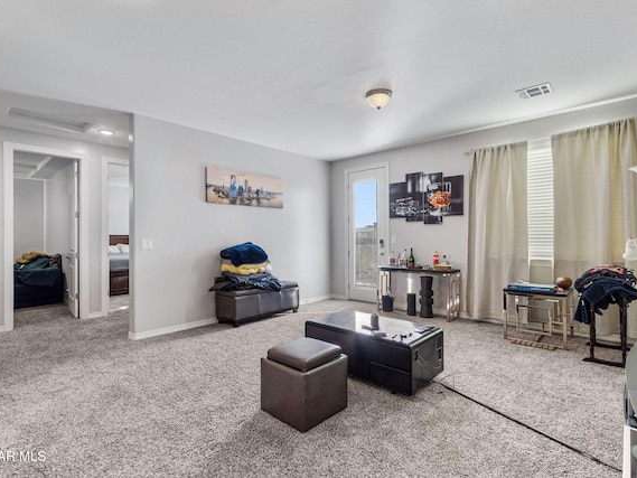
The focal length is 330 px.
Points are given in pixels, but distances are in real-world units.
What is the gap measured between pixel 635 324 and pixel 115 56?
5.62 meters

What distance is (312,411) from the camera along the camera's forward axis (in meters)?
2.06

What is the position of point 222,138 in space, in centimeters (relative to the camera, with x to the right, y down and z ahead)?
(-144, -151, 496)

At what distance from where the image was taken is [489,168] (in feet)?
14.8

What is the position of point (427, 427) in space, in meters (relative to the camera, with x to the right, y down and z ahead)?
(0.70, 1.20, 2.09)

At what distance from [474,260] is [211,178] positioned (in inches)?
157

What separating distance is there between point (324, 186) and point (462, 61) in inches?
157

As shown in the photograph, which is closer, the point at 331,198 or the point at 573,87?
the point at 573,87

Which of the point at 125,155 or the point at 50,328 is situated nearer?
the point at 50,328

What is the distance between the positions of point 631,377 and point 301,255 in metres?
4.92

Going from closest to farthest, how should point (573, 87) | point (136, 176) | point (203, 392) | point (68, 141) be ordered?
point (203, 392), point (573, 87), point (136, 176), point (68, 141)

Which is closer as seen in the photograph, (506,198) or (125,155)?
(506,198)

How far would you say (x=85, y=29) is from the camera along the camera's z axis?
2411mm

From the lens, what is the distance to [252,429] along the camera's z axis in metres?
2.09

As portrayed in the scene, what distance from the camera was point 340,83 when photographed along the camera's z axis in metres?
3.24

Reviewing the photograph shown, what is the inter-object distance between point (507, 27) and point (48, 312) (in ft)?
23.3

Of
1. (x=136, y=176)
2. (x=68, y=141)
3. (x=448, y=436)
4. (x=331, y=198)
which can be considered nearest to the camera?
(x=448, y=436)

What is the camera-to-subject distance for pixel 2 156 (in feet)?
14.7

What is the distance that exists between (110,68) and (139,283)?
2378 millimetres

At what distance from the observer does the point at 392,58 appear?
2777 millimetres

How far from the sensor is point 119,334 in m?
4.27

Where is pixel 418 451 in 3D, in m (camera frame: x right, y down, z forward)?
(0.57, 1.20, 1.85)

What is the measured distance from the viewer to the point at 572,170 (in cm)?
386
